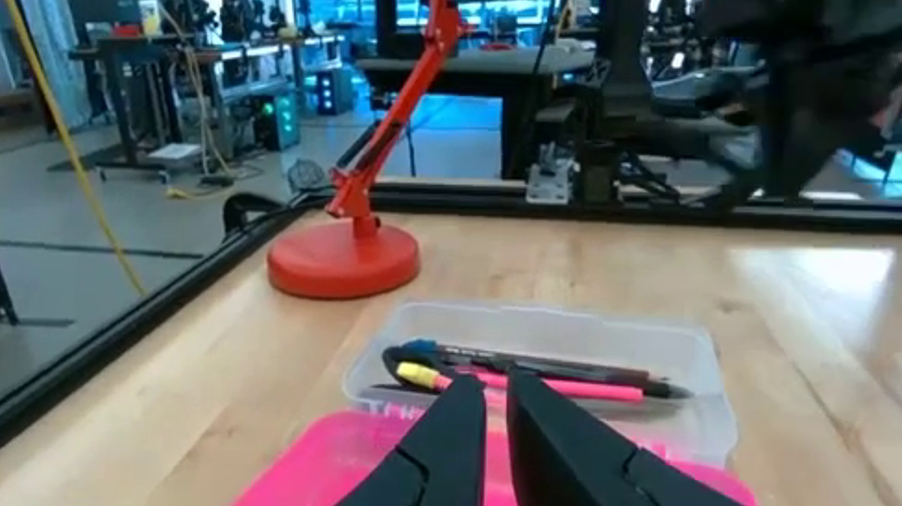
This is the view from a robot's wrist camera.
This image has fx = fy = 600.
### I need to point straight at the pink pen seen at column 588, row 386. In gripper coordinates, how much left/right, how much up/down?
right: 0.090 m; down: 0.139 m

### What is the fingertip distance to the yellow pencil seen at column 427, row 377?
approximately 0.271 m

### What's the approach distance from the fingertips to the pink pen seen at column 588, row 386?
approximately 0.249 m

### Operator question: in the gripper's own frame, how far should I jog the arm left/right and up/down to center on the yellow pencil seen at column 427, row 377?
left: 0.015 m; down: 0.127 m

